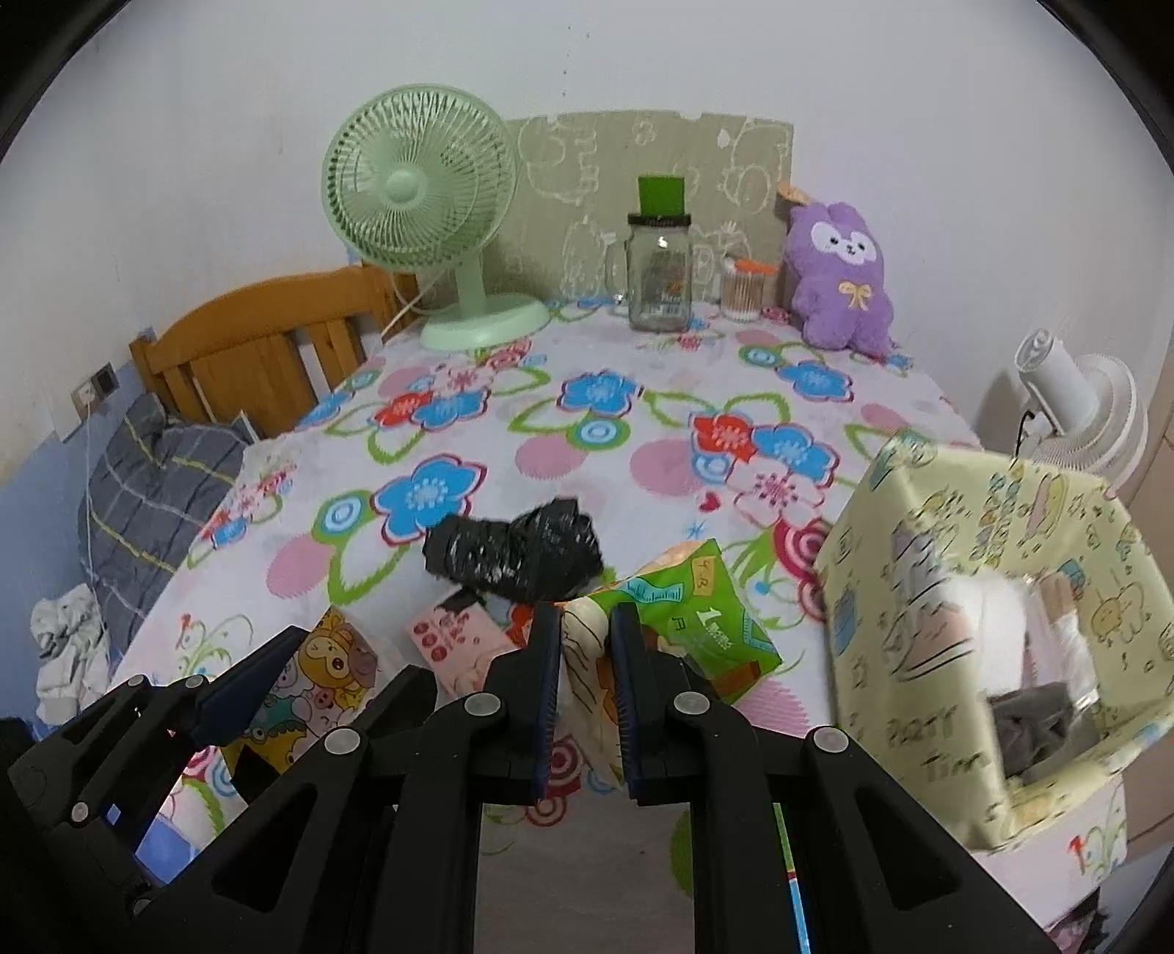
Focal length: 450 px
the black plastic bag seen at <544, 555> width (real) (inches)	1.6
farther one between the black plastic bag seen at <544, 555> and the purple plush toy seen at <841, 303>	purple plush toy
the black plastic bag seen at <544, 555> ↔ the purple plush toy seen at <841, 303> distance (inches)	18.1
